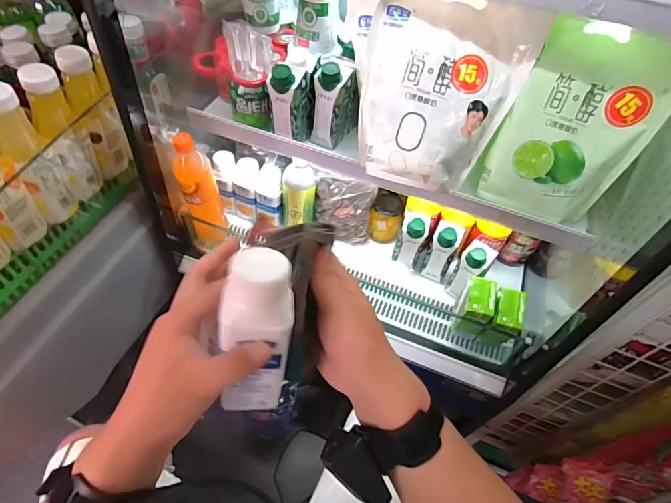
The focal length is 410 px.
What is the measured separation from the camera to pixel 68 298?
25.08 inches

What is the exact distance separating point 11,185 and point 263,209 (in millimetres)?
420

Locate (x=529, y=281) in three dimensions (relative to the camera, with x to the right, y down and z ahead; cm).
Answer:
(39.1, 6.0, 81.7)

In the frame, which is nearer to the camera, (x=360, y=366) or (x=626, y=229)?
(x=360, y=366)

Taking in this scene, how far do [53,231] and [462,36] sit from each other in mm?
684

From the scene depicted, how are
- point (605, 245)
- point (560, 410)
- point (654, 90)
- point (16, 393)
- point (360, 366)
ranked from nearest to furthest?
point (360, 366), point (654, 90), point (16, 393), point (605, 245), point (560, 410)

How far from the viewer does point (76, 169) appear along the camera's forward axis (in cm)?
60.6

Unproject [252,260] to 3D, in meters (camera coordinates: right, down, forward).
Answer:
(-0.054, 0.006, 0.265)

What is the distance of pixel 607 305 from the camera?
1.661 ft

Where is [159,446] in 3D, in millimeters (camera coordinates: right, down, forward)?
(-122, 135, 280)

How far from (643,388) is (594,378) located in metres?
0.061

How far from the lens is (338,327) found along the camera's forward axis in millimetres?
307

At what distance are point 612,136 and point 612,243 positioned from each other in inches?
8.36

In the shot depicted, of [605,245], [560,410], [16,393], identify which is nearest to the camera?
[16,393]

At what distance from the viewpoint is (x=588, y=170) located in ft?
1.811

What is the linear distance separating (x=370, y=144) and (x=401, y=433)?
1.273 feet

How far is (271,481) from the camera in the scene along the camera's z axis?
107.1 centimetres

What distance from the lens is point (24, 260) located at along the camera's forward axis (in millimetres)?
611

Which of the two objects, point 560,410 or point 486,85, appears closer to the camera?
point 486,85

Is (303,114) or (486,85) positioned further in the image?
(303,114)

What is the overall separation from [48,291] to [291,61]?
50.1 cm

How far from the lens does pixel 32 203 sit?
0.560m

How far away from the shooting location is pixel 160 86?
697 mm
